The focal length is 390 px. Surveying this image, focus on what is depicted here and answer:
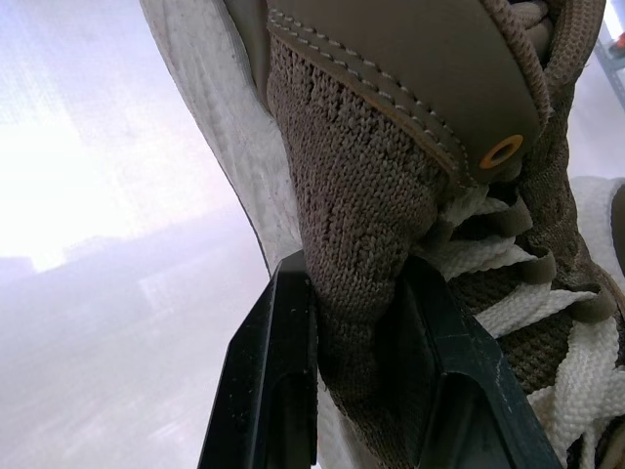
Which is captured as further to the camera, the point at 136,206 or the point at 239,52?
the point at 136,206

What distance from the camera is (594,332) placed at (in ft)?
0.28

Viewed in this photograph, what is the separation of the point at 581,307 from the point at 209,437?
8.6 centimetres

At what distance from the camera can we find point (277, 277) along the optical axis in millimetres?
74

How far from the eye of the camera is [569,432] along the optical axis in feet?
0.26

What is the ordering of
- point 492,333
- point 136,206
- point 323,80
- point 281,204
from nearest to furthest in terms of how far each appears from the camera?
point 323,80 < point 492,333 < point 281,204 < point 136,206

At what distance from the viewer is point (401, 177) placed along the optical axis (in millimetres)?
62

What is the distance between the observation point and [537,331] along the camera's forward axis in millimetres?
88

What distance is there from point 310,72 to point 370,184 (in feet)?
0.07

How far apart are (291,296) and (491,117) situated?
0.04 metres

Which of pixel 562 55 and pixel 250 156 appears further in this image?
pixel 250 156

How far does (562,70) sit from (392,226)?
46mm

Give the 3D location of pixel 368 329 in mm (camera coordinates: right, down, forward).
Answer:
(10, 18, 73)

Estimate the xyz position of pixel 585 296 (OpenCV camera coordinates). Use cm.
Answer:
(6.3, 1.5, 8.8)

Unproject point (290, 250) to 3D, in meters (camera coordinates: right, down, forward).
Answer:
(-0.007, 0.005, 0.114)

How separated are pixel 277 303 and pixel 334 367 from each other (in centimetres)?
2.0

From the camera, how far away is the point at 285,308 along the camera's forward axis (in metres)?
0.07

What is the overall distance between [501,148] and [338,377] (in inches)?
2.10

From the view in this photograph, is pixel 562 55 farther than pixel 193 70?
No

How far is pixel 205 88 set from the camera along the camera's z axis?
0.376 ft

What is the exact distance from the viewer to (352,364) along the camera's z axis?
76 mm

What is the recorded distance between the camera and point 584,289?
0.09 m

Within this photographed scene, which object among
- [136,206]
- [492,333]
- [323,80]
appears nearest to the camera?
[323,80]
